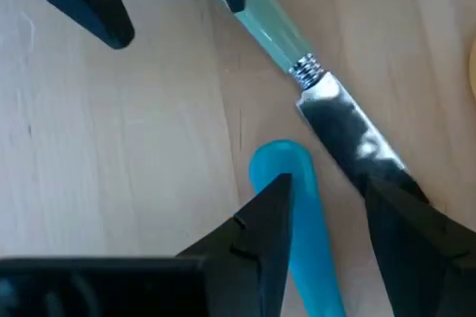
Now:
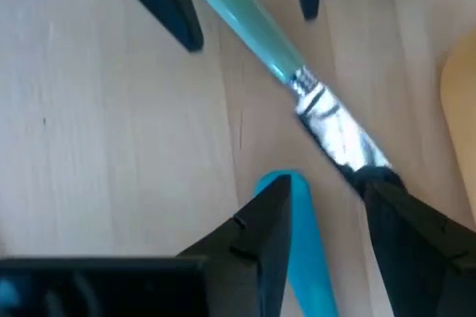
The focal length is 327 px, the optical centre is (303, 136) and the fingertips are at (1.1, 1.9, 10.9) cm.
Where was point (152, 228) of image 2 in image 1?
[148, 233]
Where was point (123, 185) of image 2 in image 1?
[113, 189]
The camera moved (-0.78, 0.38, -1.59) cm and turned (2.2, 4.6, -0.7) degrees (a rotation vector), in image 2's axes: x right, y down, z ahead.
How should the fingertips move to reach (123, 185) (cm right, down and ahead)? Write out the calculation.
Match in image 1: (113, 189)
Lens distortion: small
Without the rotation = (113, 189) rotated by (-2.2, -4.6, 0.7) degrees = (74, 202)
Parallax in x = 74 - 123 = -49 px
Pixels from centre = 74 - 303 = -229 px
Depth = (focal length * move right - pixels from centre * move ahead) / parallax = (327 * (-0.78) - (-229) * (-1.59)) / (-49) = (-255.06 - 364.11) / (-49) = -619.17 / (-49) = 12.6 cm
Right of the camera = (x - centre x) * depth / focal length = (123 - 303) * 12.6 / 327 = -6.9 cm
Down from the camera = (y - centre y) * depth / focal length = (185 - 136) * 12.6 / 327 = 1.9 cm
From the fingertips = (right, down, depth) - fingertips = (-6.9, 1.9, 12.6) - (1.1, 1.9, 10.9) = (-8.0, 0.0, 1.7) cm
Between the fingers? no
